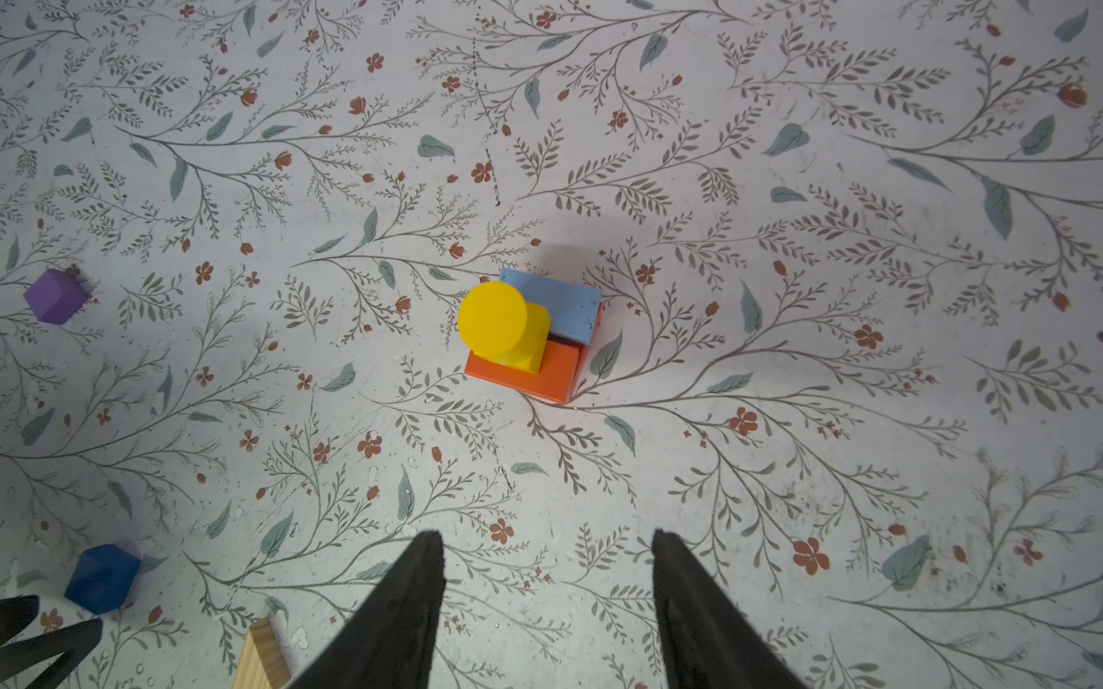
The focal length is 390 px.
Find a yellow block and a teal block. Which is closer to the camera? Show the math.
Yellow block: pixel (503, 326), depth ≈ 15.6 cm
Teal block: pixel (572, 302), depth ≈ 21.8 cm
Comparison: 15.6 < 21.8
Closer: yellow block
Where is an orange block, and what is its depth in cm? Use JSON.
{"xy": [549, 383], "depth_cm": 21.1}
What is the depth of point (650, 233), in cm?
26.7
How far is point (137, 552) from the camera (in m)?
0.271
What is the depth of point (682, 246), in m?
0.262
